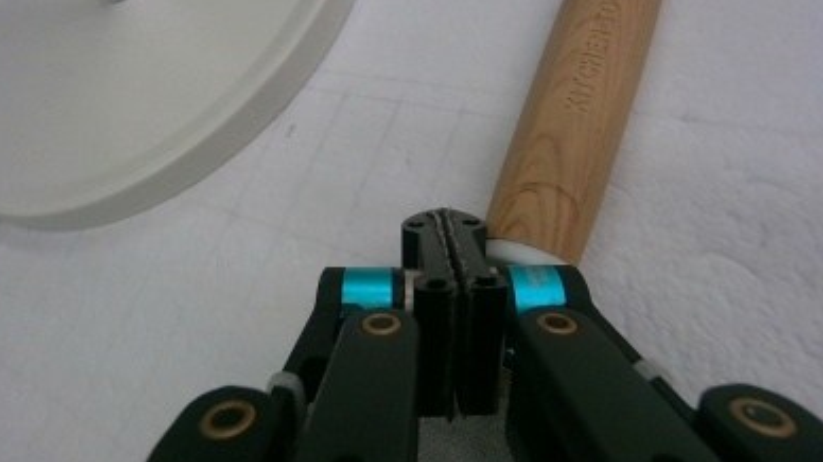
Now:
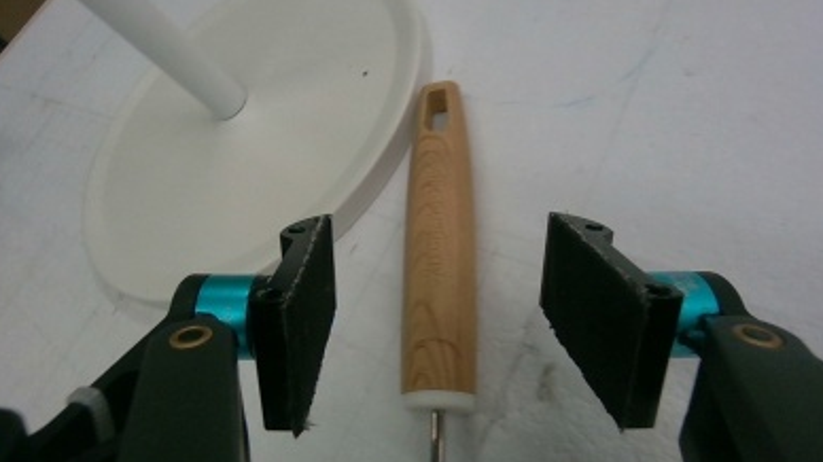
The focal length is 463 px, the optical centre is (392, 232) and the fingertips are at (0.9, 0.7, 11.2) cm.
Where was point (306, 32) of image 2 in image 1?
out of view
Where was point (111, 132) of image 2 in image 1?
out of view
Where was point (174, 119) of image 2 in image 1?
[52, 7]
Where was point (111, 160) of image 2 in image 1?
out of view
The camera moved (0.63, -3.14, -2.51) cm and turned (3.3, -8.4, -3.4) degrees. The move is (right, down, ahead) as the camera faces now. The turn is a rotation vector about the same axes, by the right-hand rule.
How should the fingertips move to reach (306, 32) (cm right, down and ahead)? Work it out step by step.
Match in image 1: out of view, so can't triangulate
Estimated depth ≈ 23.3 cm
Right of the camera = (x - centre x) * depth / focal length = (306 - 392) * 23.3 / 463 = -4.3 cm
Down from the camera = (y - centre y) * depth / focal length = (32 - 232) * 23.3 / 463 = -10.1 cm
From the fingertips = (right, down, depth) - fingertips = (-4.3, -10.1, 23.3) - (0.9, 0.7, 11.2) = (-5.2, -10.8, 12.1) cm
Between the fingers? no
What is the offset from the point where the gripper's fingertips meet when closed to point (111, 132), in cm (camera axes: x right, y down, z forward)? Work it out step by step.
Match in image 1: out of view, so can't triangulate
Estimated depth ≈ 27.4 cm
Right of the camera ≈ -16.8 cm
Down from the camera ≈ -6.0 cm
From the fingertips = (right, down, depth) - fingertips = (-16.8, -6.0, 27.4) - (0.9, 0.7, 11.2) = (-17.7, -6.7, 16.2) cm
Between the fingers? no
